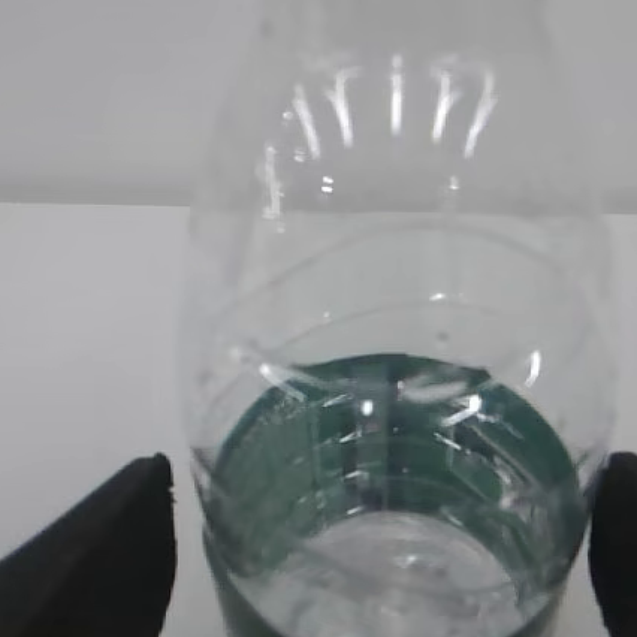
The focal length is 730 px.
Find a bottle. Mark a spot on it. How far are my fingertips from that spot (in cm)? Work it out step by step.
Where the fingertips would meet: at (377, 479), depth: about 12.1 cm
Bottle: at (343, 241), depth: about 33.3 cm
Forward = object depth - fingertip depth = 33.3 - 12.1 = 21.2 cm
Right of the fingertips: about -1.8 cm
Down from the fingertips: about -6.4 cm
Straight-line distance = sqrt(forward^2 + right^2 + down^2) = sqrt(21.2^2 + (-1.8)^2 + (-6.4)^2) = 22.2 cm
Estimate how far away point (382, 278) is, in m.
0.308
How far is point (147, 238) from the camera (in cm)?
33.6
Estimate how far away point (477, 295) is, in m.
0.297
